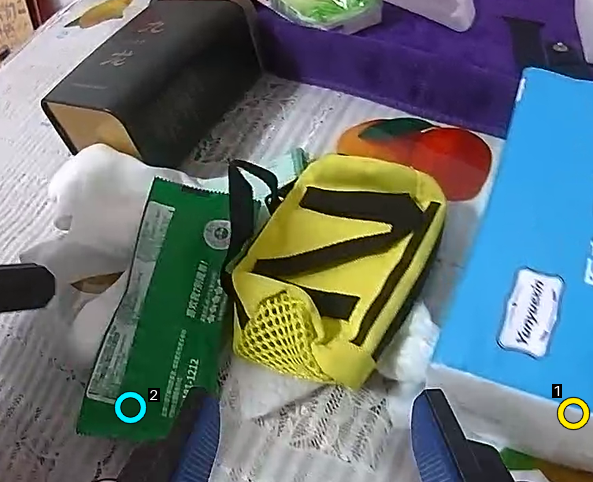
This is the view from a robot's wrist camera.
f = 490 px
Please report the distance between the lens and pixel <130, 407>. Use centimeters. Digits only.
17.9
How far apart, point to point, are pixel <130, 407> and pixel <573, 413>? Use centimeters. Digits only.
16.0
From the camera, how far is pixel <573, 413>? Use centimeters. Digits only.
11.3
